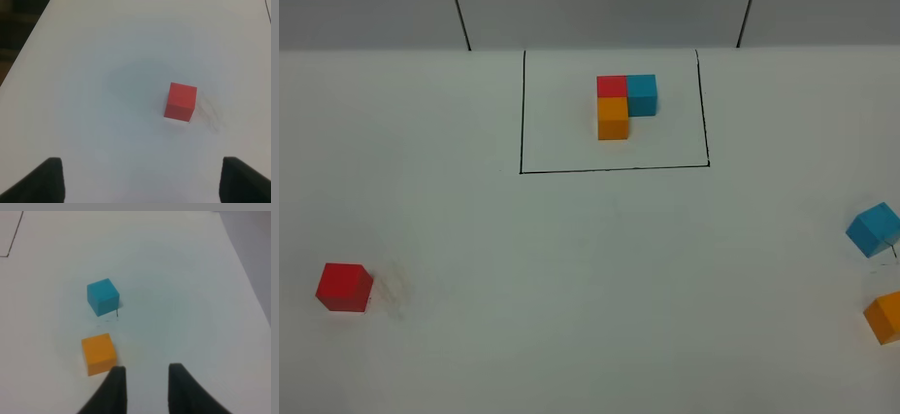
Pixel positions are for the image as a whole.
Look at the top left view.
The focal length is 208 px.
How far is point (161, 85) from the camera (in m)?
0.376
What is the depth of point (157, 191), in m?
0.284
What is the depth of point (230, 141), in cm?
31.9
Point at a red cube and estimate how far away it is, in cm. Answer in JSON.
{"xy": [181, 102], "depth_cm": 30.7}
